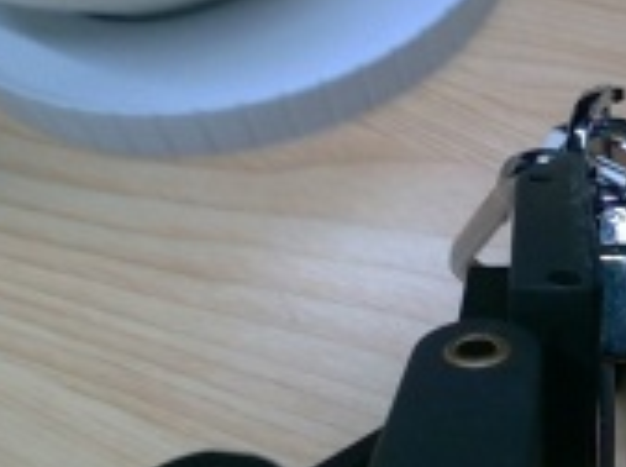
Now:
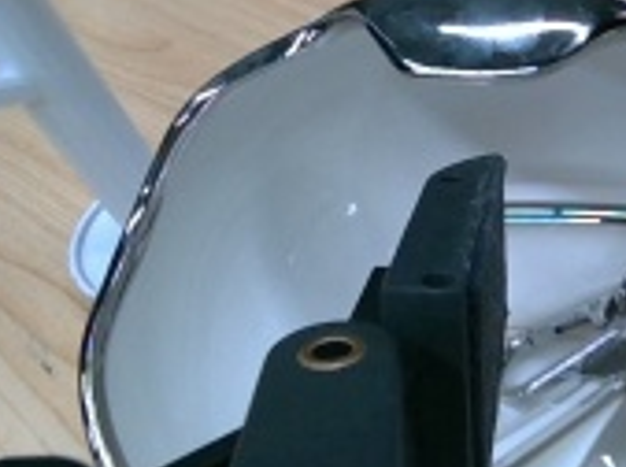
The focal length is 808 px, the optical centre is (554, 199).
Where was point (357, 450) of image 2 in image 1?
on the gripper
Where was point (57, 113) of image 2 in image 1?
out of view
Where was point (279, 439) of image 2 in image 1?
on the gripper
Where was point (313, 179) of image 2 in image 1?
out of view
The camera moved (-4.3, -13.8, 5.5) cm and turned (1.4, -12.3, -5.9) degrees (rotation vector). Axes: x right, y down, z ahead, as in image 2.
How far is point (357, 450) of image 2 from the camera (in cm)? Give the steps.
In image 1: it moves with the camera, so can't triangulate
Estimated depth ≈ 5.9 cm
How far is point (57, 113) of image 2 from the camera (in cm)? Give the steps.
In image 1: out of view, so can't triangulate
Estimated depth ≈ 20.0 cm
